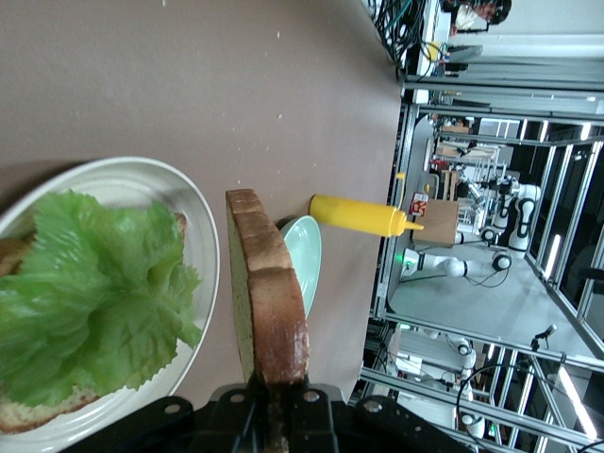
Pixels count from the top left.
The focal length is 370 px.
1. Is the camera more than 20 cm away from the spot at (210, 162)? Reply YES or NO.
YES
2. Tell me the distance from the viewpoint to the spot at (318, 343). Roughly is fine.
The spot at (318, 343) appears at a camera distance of 86 cm.
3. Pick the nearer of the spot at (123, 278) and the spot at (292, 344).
Out of the spot at (123, 278) and the spot at (292, 344), closest to the camera is the spot at (292, 344).
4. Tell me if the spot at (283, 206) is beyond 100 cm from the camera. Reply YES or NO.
NO
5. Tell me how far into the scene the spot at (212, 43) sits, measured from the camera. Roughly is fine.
Along the camera's viewing axis, the spot at (212, 43) is 32 cm out.
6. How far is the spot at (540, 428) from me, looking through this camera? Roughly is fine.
Measured from the camera, the spot at (540, 428) is 134 cm away.
